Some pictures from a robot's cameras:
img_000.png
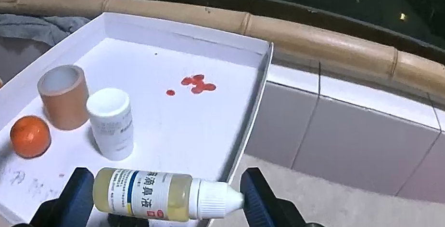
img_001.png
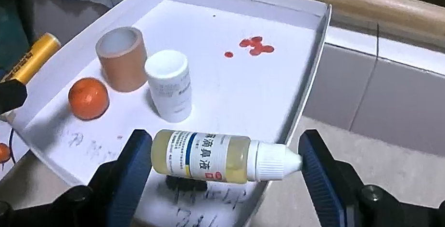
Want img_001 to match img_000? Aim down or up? up
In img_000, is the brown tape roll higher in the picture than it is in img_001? no
